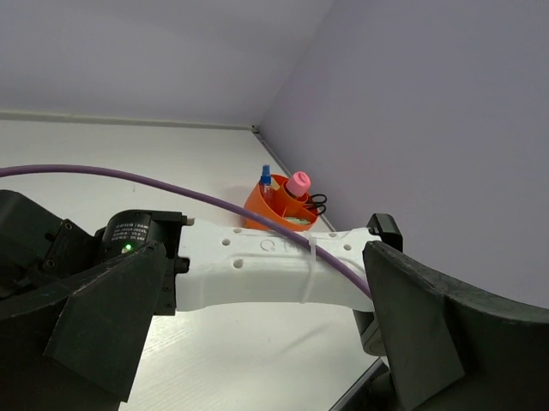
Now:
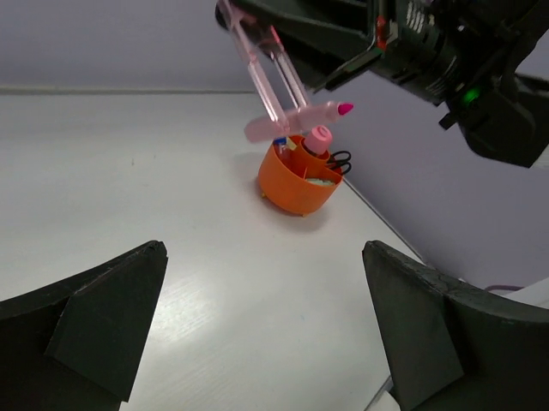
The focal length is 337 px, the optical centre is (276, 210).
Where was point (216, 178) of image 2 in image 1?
[206, 208]
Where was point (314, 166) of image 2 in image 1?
[293, 206]
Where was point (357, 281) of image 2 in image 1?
[321, 311]
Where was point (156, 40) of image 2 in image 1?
[165, 80]
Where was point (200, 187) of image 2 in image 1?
[191, 216]
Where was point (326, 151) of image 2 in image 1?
[305, 194]
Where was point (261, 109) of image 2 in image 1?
[253, 145]
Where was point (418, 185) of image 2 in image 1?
hidden
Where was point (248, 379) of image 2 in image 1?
[216, 390]
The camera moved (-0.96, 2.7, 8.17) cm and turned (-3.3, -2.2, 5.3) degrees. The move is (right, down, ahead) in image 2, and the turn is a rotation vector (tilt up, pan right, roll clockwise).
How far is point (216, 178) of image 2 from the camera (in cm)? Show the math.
In image 1: (206, 208)
Lens distortion: small
Without the rotation = (206, 208) rotated by (3.3, 2.2, -5.3) degrees = (219, 195)
Parallax in y = 195 - 178 = 17 px
Pixels from centre = 195 - 210 = -15 px
Depth = (focal length · move down - pixels from centre · move ahead) / parallax = (337 · 2.7 - (-15) · 8.17) / 17 = (909.9 - (-122.55)) / 17 = 1032.45 / 17 = 60.7 cm
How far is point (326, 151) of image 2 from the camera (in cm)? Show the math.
In image 1: (305, 194)
Lens distortion: small
Without the rotation = (305, 194) rotated by (3.3, 2.2, -5.3) degrees = (316, 171)
Parallax in y = 171 - 151 = 20 px
Pixels from centre = 171 - 210 = -39 px
Depth = (focal length · move down - pixels from centre · move ahead) / parallax = (337 · 2.7 - (-39) · 8.17) / 20 = (909.9 - (-318.63)) / 20 = 1228.53 / 20 = 61.4 cm
